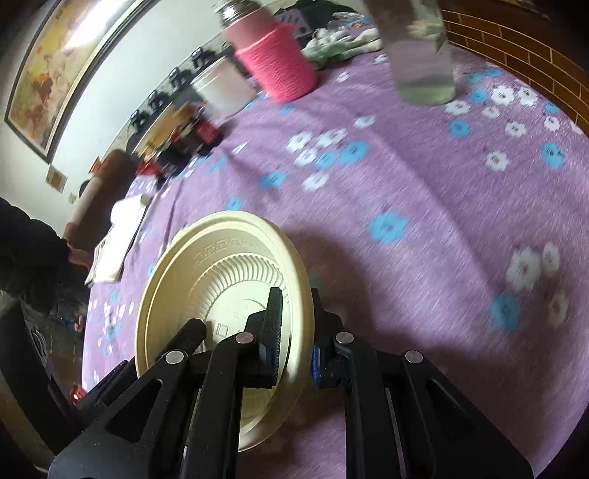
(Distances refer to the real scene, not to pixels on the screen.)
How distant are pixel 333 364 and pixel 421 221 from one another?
95 mm

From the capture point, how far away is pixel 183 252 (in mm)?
162

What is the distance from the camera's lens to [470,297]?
85mm

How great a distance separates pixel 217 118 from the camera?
40.0cm

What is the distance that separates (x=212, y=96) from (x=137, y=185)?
40.7cm

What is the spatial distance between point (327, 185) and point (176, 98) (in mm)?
1480

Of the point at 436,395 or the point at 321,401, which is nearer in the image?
the point at 436,395

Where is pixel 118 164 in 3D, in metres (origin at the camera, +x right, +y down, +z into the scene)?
(-1.385, -0.606, 1.353)

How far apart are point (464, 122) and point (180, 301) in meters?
0.28

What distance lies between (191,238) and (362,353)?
142mm

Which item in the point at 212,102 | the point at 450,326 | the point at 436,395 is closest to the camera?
the point at 436,395

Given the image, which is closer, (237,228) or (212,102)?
(237,228)

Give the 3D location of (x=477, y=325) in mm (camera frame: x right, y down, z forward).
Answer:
(91, 41, 77)

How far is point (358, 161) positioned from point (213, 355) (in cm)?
15.9

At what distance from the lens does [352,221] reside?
0.14 metres

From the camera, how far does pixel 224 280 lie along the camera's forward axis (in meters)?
0.17

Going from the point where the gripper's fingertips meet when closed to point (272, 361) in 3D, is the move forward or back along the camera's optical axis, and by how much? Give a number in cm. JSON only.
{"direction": "back", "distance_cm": 5.8}

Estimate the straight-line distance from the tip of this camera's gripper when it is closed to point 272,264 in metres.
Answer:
0.03

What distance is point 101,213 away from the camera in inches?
44.29

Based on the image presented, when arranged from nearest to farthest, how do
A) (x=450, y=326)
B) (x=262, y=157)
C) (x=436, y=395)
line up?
(x=436, y=395)
(x=450, y=326)
(x=262, y=157)

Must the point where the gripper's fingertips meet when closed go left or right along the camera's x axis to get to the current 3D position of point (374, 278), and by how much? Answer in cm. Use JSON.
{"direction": "right", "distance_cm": 4.5}

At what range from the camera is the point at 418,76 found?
13.2 centimetres

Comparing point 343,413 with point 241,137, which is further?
point 241,137

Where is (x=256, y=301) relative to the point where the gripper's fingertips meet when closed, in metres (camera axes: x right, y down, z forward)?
(-0.025, 0.005, 0.020)

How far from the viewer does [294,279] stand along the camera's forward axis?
0.306 feet

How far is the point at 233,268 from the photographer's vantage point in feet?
0.54

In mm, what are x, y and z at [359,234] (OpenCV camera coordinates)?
(43, -4, 137)
